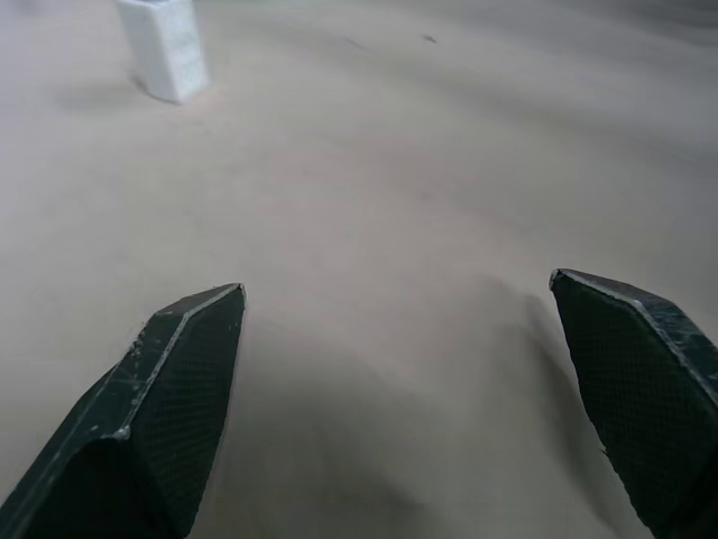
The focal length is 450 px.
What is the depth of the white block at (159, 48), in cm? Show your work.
Real span ≈ 2.5 cm
Edges: (134, 54), (198, 40)
Span in the image = √((198 − 134)² + (54 − 40)²) = 66 px
Depth = focal length × real span / span in the image = 450 × 2.5 / 66 = 17.0 cm
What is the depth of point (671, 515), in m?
0.062
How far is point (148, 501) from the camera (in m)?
0.061
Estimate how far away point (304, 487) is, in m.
0.083
